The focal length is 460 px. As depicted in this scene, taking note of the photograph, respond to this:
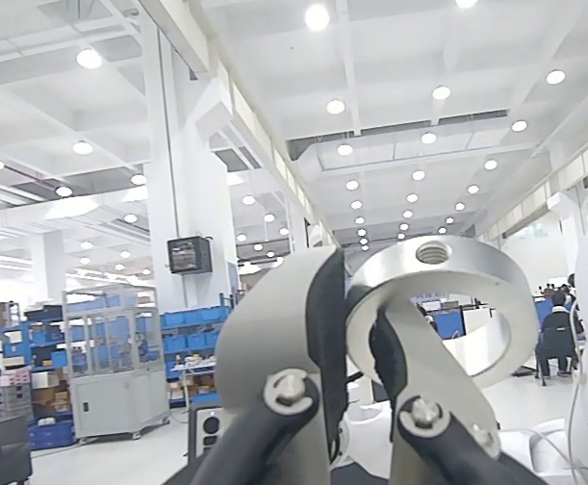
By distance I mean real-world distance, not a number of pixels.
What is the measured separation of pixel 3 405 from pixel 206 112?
12.801ft

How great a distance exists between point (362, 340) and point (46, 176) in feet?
27.287

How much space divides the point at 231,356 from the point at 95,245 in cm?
816.5

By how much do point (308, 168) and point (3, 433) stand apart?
558.7cm

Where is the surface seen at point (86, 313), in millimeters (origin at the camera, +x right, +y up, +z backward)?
(-2622, -903, -6104)

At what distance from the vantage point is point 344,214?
26.443ft

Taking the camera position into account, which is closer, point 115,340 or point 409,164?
point 115,340

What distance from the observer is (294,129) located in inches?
294.62

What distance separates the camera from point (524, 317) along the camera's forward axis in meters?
0.112

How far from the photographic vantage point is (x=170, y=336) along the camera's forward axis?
6.166 m

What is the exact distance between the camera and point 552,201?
7.137 meters

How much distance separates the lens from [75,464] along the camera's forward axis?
4955mm

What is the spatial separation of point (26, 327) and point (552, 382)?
6.746 meters

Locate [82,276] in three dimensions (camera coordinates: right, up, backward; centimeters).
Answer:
(-331.2, -55.0, -764.9)

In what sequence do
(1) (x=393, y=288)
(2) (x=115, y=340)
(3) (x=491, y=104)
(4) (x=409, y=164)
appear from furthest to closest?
(4) (x=409, y=164), (3) (x=491, y=104), (2) (x=115, y=340), (1) (x=393, y=288)

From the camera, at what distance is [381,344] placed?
0.111 metres

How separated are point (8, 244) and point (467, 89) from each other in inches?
288.44

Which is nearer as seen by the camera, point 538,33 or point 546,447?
point 546,447

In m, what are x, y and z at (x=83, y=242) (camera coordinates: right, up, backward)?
(-3.279, -0.008, -7.674)

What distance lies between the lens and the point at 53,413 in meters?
5.802

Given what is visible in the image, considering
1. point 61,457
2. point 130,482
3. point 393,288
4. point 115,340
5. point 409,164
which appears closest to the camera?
point 393,288

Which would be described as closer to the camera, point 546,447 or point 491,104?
point 546,447

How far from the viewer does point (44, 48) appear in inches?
212.17
